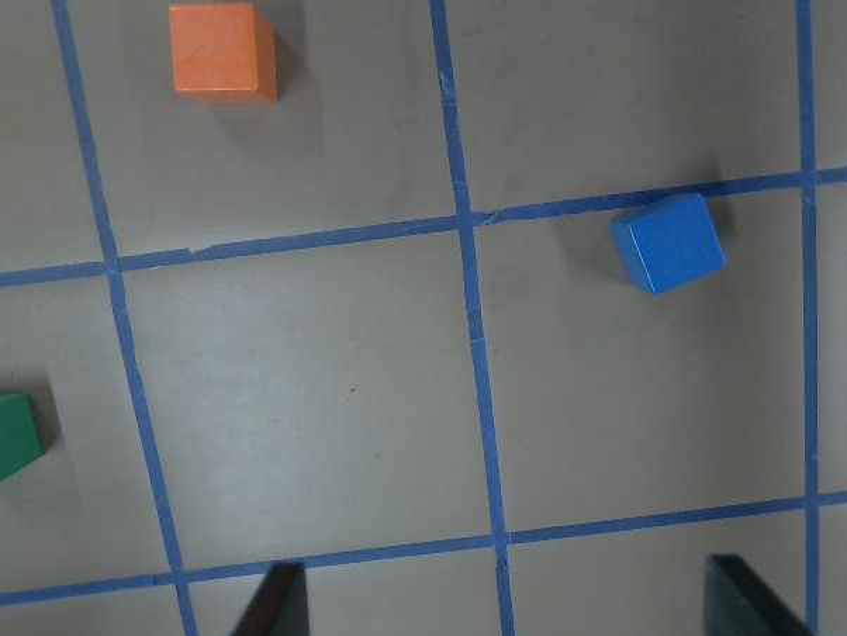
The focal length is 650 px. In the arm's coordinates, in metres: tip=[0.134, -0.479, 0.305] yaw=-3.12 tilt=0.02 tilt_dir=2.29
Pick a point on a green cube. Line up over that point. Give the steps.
Green cube: at (20, 446)
Where the gripper would land: (465, 364)
Error right in the image ~ -0.311 m
Error up in the image ~ -0.045 m
Image right, in the arm's axes = (cos(yaw), sin(yaw)) = (cos(-3.12), sin(-3.12)) = (-1.000, -0.022)
Image up, in the arm's axes = (-sin(yaw), cos(yaw)) = (0.022, -1.000)
Move = error right * image right + error up * image up = -0.311 * (-1.000, -0.022) + (-0.045) * (0.022, -1.000) = (0.310, 0.052) m
New position = tip + move = (0.134, -0.479) + (0.310, 0.052) = (0.444, -0.427) m
Length of the move = sqrt(0.310**2 + 0.052**2) = 0.314 m
Lined up before the move (within 0.02 m)? 0.314 >= 0.02, so no
